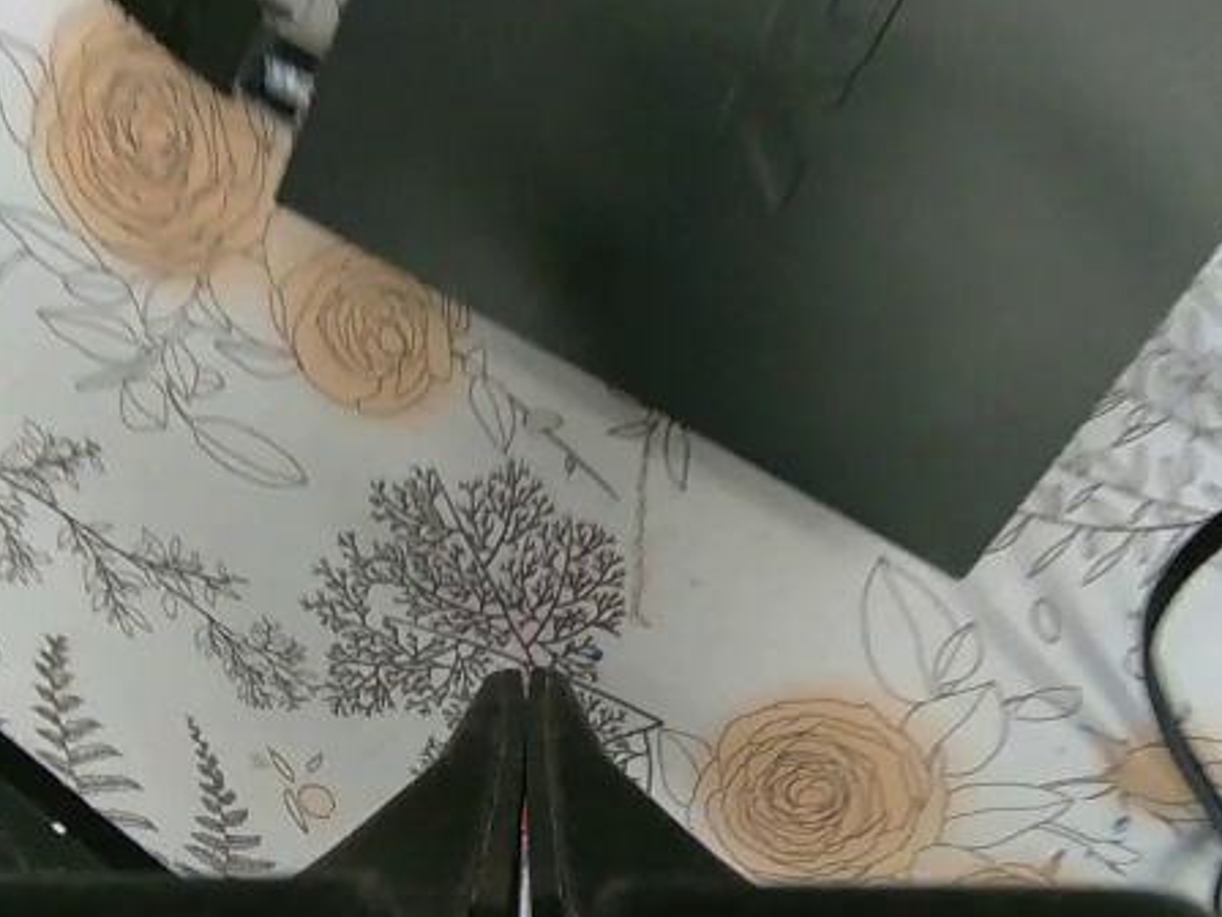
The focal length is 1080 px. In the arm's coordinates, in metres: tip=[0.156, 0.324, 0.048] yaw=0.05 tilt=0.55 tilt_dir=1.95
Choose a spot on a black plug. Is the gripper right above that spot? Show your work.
Black plug: at (205, 20)
Where the gripper would land: (564, 616)
Gap right in the image: about -0.050 m
Gap up in the image: about 0.089 m
Image right, in the arm's axes = (cos(yaw), sin(yaw)) = (cos(0.05), sin(0.05)) = (0.999, 0.050)
Image up, in the arm's axes = (-sin(yaw), cos(yaw)) = (-0.050, 0.999)
Move = gap right * image right + gap up * image up = -0.050 * (0.999, 0.050) + 0.089 * (-0.050, 0.999) = (-0.054, 0.086) m
Goal = tip + move = (0.156, 0.324) + (-0.054, 0.086) = (0.102, 0.410) m
Distance to move = sqrt((-0.054)^2 + 0.086^2) = 0.102 m
Lined up (within 0.02 m)? 0.102 >= 0.02, so no
